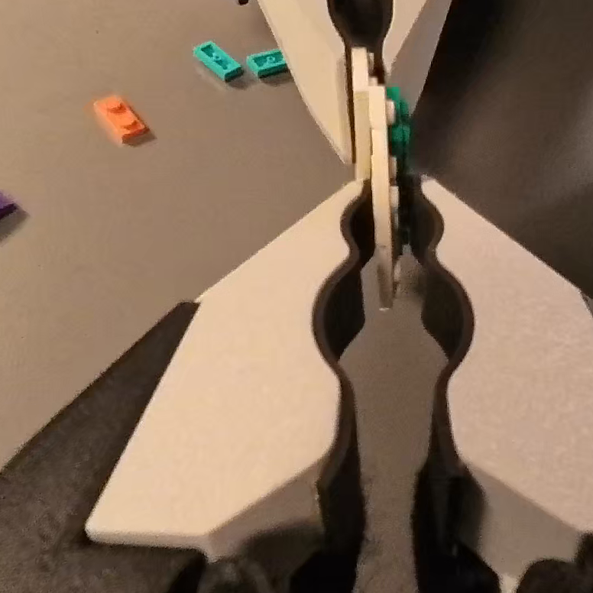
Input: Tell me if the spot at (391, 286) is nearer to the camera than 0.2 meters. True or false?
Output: true
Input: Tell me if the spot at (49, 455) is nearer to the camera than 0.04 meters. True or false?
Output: false
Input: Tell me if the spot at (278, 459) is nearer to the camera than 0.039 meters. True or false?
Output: false
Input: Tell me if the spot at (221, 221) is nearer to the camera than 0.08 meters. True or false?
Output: false
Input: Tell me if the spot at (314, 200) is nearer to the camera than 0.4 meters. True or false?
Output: true
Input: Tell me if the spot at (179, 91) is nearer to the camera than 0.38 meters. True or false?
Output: true
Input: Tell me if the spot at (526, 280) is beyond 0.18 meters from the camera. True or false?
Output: false
